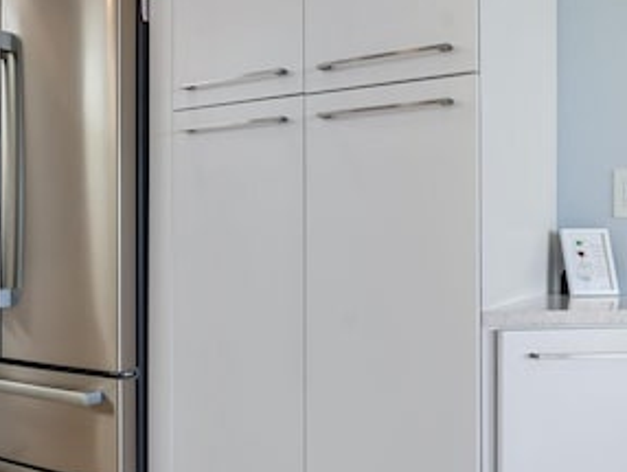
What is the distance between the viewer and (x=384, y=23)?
1.71 meters

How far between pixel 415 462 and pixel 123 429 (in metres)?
0.76

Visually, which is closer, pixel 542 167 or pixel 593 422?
pixel 593 422

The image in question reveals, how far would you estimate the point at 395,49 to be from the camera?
1695 millimetres

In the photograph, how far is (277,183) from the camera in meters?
1.84

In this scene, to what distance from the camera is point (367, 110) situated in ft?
5.66

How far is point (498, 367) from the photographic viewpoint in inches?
64.8

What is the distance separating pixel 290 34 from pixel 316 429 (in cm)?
92

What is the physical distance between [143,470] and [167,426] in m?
0.15

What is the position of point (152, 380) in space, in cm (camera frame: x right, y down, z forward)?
(-43, 39, 201)

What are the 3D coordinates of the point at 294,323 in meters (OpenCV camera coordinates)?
(-0.05, 0.21, 1.82)

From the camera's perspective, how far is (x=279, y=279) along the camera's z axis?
184cm

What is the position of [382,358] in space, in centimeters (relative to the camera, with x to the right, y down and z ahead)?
(14, 27, 171)

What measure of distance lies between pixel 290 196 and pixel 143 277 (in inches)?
19.4

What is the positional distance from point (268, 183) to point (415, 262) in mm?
412

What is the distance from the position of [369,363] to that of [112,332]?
2.25 ft

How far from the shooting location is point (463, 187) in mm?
1625

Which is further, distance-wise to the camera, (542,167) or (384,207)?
(542,167)

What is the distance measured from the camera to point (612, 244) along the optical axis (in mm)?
2204

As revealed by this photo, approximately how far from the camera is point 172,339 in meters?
1.98
